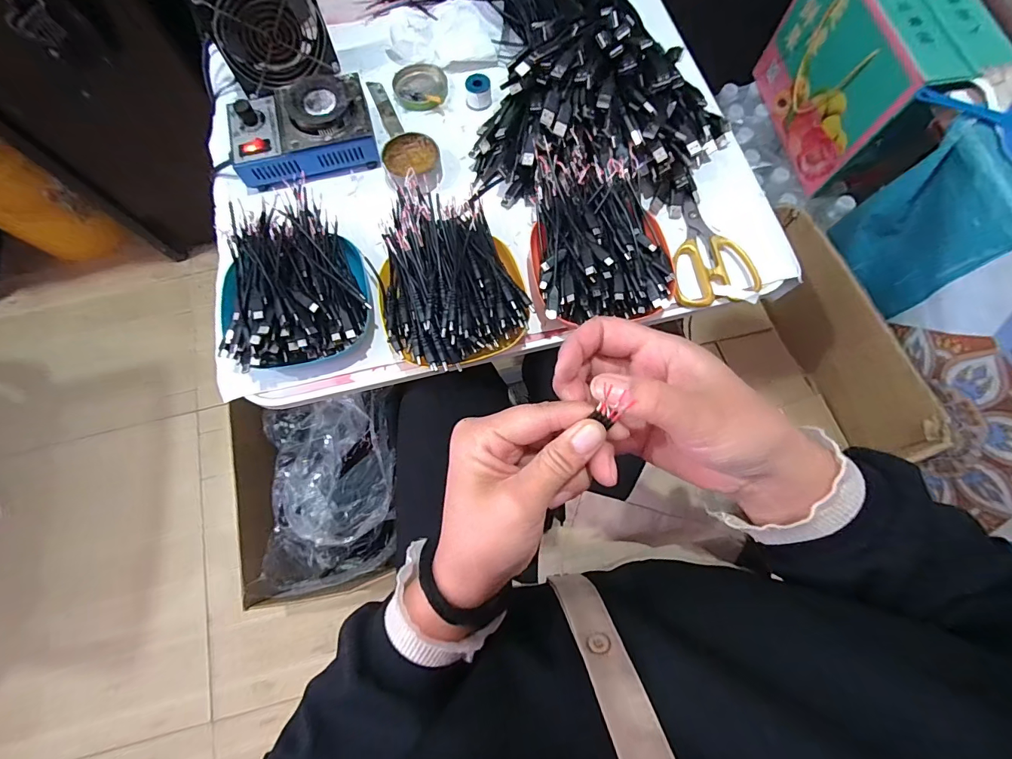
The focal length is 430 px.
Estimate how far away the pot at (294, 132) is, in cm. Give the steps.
Endpoints: (231, 147), (370, 118)
Real span ≈ 16.0 cm
Span in the image = √((370 − 231)² + (147 − 118)²) = 142 px
Distance = focal length × real span ÷ span in the image = 430 × 16.0 ÷ 142 = 48.5 cm
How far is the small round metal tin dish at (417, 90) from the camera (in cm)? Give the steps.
Endpoints: (392, 87), (448, 87)
Real span ≈ 7.0 cm
Span in the image = 448 − 392 = 56 px
Distance = focal length × real span ÷ span in the image = 430 × 7.0 ÷ 56 = 53.8 cm
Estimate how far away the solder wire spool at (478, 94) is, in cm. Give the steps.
Endpoints: (478, 72), (478, 111)
Real span ≈ 4.6 cm
Span in the image = 111 − 72 = 39 px
Distance = focal length × real span ÷ span in the image = 430 × 4.6 ÷ 39 = 50.7 cm
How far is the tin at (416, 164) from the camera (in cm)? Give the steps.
Endpoints: (381, 162), (441, 162)
Real span ≈ 6.8 cm
Span in the image = 441 − 381 = 60 px
Distance = focal length × real span ÷ span in the image = 430 × 6.8 ÷ 60 = 48.7 cm
